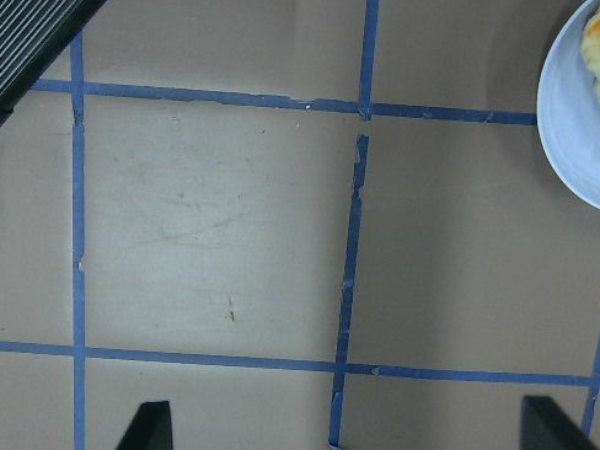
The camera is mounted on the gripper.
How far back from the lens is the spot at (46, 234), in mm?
Around 499 mm.

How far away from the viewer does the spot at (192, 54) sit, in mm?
464 mm from the camera.

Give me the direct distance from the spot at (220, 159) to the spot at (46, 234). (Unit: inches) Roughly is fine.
Roughly 7 in in a straight line.

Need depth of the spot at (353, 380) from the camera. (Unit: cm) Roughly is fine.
Estimated at 54 cm.

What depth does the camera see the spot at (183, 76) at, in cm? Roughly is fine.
The depth is 47 cm.

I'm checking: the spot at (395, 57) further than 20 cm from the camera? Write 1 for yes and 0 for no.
1

